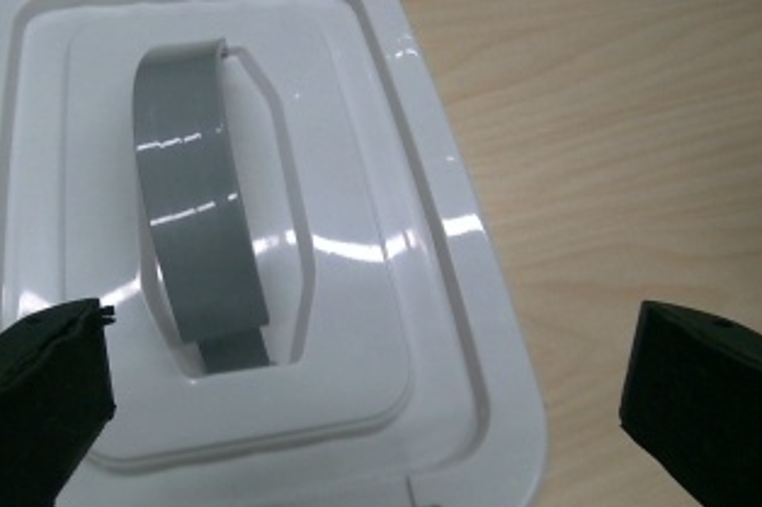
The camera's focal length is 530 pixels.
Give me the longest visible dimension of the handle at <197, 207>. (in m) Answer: 0.095m
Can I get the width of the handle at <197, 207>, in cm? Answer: 2.4cm
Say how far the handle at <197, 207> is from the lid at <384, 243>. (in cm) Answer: 6.7cm
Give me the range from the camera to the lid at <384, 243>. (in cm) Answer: 17.5cm
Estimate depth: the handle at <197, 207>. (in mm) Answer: 133mm
